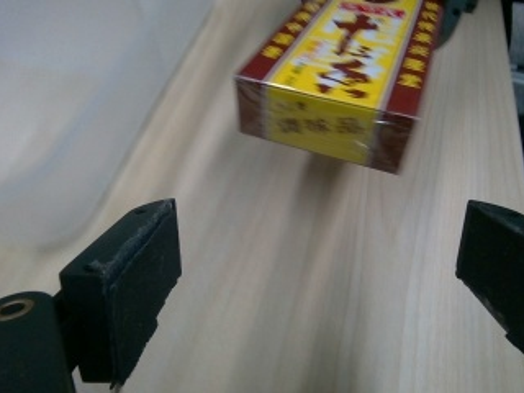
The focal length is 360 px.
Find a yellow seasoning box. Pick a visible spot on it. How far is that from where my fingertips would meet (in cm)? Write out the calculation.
Where the fingertips would meet: pixel (318, 220), depth: about 11.4 cm
Yellow seasoning box: pixel (329, 81), depth: about 12.4 cm
Ahead = object depth - fingertip depth = 12.4 - 11.4 = 1.0 cm
Right of the fingertips: about 0.5 cm
Down from the fingertips: about -4.8 cm
Distance = sqrt(ahead^2 + right^2 + down^2) = sqrt(1.0^2 + 0.5^2 + (-4.8)^2) = 4.9 cm
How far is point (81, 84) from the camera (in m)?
0.205
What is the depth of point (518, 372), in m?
0.139
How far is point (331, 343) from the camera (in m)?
0.140
